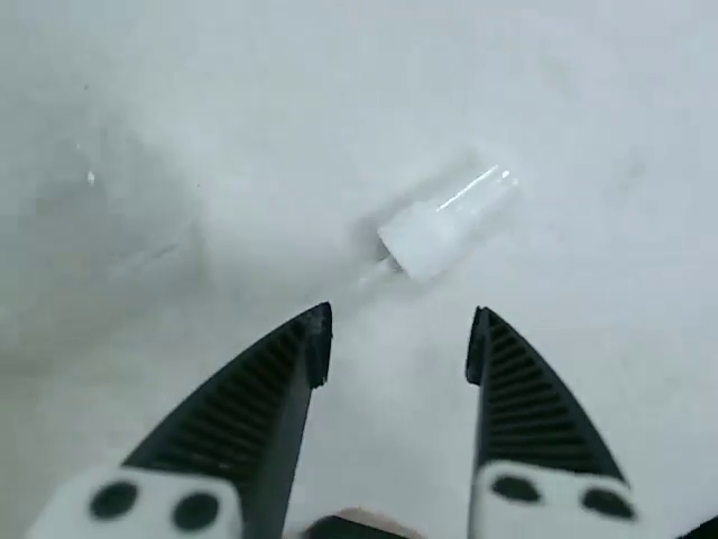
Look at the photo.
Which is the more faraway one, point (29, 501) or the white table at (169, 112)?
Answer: Point (29, 501).
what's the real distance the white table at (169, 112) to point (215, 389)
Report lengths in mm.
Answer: 97 millimetres.
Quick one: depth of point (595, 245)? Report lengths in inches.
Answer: 6.9 inches.
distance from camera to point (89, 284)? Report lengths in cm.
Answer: 18.0 centimetres.
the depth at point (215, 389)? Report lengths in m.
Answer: 0.102 metres.
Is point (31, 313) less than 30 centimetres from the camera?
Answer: Yes.
